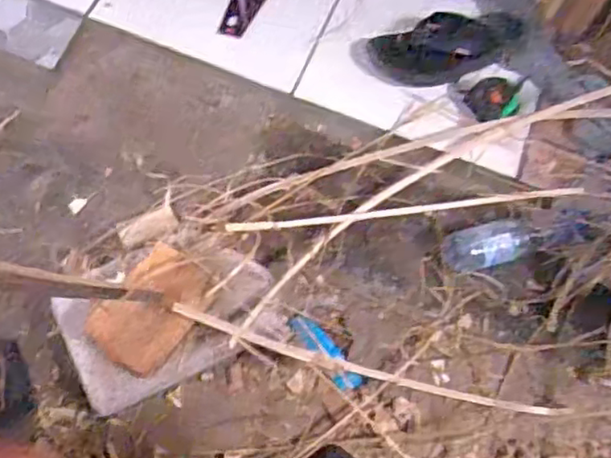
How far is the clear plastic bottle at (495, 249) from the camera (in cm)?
104.9
